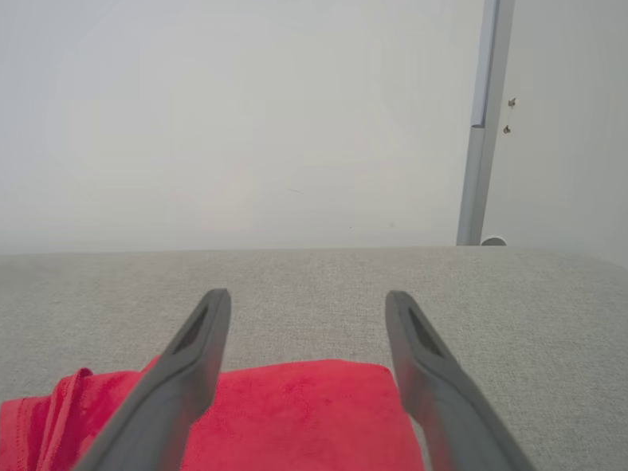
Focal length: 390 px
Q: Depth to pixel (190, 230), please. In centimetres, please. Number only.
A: 65.3
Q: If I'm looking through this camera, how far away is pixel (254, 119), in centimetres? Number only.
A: 56.5
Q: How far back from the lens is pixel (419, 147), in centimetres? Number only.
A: 57.2
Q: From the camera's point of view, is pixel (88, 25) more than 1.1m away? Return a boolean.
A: false
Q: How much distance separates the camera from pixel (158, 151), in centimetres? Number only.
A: 59.3
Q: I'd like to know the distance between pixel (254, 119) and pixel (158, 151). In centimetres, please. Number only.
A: 15.8
